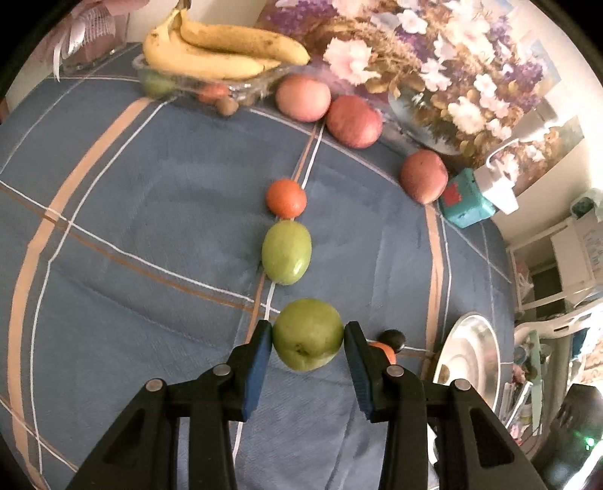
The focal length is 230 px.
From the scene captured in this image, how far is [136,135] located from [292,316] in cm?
24.6

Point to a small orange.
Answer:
(285, 198)

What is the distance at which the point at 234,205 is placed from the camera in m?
0.196

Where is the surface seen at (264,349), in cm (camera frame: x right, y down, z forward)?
(-1.9, 3.9, 10.1)

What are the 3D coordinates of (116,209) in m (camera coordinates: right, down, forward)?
(-0.164, -0.048, 0.148)

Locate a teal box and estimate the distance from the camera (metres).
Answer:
(467, 203), 0.309 metres

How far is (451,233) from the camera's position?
33.9 centimetres

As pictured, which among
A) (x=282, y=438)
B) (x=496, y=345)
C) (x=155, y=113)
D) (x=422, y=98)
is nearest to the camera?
(x=282, y=438)

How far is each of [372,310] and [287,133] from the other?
8.92 inches

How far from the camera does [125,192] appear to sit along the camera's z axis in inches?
6.08

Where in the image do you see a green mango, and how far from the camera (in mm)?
[307, 336], 112 mm

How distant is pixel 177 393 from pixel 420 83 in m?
0.421

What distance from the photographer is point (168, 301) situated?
0.151m

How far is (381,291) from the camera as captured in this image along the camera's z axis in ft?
0.770

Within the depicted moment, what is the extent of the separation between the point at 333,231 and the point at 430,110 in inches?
10.79

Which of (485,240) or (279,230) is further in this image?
(485,240)

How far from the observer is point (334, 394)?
18.2cm

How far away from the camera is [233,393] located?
6.9 cm

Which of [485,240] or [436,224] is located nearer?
[436,224]

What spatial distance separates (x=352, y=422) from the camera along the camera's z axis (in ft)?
0.588
